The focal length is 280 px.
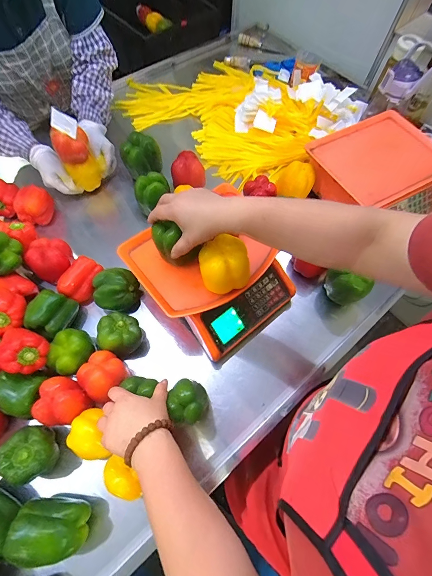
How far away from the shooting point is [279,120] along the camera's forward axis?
0.839m

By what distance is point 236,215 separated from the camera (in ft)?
1.255

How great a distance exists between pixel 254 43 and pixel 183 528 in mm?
1480

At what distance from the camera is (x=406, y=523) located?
182mm

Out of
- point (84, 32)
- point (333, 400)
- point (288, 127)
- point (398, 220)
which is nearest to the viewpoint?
point (333, 400)

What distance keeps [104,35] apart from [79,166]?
1.107 ft

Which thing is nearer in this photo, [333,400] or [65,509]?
[333,400]

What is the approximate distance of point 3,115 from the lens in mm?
676

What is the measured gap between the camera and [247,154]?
824 millimetres

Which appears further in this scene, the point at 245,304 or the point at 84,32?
the point at 84,32

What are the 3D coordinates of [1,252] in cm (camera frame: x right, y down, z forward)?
(-41.9, -6.9, 55.2)

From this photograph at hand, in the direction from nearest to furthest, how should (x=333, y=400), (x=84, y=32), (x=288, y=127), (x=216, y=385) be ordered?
1. (x=333, y=400)
2. (x=216, y=385)
3. (x=84, y=32)
4. (x=288, y=127)

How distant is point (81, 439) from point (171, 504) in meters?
0.211

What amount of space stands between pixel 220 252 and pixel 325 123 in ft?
2.342

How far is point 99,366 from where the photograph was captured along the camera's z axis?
1.596 ft

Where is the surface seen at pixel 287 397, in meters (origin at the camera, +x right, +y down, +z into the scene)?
(0.139, 0.215, 0.551)

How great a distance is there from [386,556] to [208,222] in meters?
0.363

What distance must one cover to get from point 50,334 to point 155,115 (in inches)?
29.34

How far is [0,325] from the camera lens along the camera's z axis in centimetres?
51.1

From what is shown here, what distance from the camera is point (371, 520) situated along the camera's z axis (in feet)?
0.646

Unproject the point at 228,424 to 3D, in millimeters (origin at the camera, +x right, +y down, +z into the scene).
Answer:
(24, 257, 531)

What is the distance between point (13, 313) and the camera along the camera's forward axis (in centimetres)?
52.2

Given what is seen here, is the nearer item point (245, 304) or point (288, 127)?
point (245, 304)
